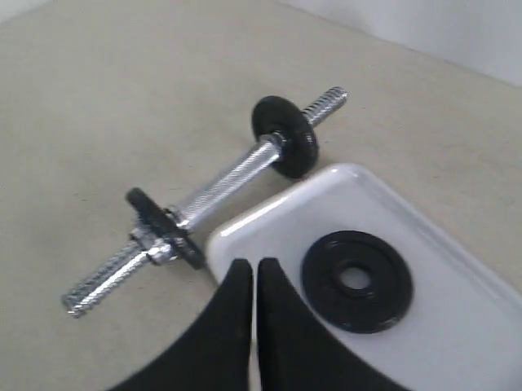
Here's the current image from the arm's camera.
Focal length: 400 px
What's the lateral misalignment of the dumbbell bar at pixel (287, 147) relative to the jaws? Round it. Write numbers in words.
Right three centimetres
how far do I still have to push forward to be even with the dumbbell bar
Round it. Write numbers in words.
Thirty centimetres
